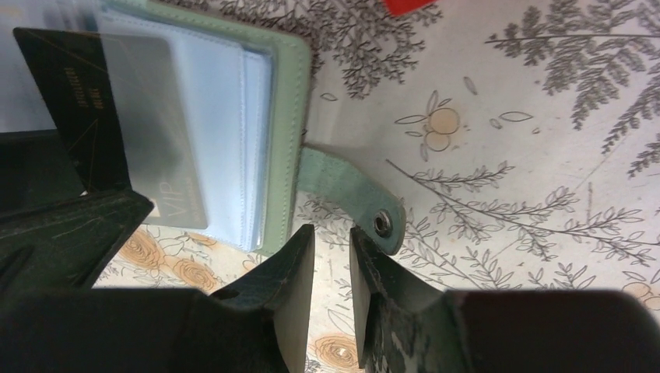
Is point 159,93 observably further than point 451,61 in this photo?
Yes

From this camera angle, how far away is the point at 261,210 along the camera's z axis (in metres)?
0.150

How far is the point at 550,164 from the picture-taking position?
113mm

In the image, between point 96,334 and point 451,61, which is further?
point 451,61

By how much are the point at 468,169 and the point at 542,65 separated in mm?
40

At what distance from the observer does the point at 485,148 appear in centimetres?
11.6

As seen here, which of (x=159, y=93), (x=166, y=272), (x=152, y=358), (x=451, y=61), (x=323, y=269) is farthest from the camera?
(x=166, y=272)

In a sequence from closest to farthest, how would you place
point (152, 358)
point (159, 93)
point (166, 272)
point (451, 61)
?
1. point (152, 358)
2. point (451, 61)
3. point (159, 93)
4. point (166, 272)

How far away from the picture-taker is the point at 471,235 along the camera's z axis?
0.138m

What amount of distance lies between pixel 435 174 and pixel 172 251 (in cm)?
15.8

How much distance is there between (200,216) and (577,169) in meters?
0.152

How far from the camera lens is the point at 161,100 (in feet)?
0.414

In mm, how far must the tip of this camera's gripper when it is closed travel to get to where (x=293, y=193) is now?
24

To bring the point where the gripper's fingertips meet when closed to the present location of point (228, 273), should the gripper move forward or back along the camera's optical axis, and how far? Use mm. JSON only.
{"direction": "forward", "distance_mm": 47}

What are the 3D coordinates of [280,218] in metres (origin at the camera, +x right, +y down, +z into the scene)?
(-0.024, 0.013, 0.151)

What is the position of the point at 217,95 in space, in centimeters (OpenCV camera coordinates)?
(-4.2, -3.5, 12.2)

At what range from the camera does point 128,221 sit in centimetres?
12.1

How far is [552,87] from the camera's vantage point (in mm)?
100

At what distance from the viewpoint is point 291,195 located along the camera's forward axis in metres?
0.144

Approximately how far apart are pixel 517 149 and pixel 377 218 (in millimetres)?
56

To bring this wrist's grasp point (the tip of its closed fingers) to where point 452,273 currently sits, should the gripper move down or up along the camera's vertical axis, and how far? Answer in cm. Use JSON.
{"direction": "down", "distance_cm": 2.0}

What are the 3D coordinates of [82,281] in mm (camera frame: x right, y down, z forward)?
(-90, 33, 120)

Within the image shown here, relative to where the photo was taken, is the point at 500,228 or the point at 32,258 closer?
the point at 32,258

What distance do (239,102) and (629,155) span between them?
131mm

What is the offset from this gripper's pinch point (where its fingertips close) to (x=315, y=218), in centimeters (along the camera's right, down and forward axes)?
(-0.7, -0.5, 0.4)

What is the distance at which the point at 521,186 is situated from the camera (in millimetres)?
120
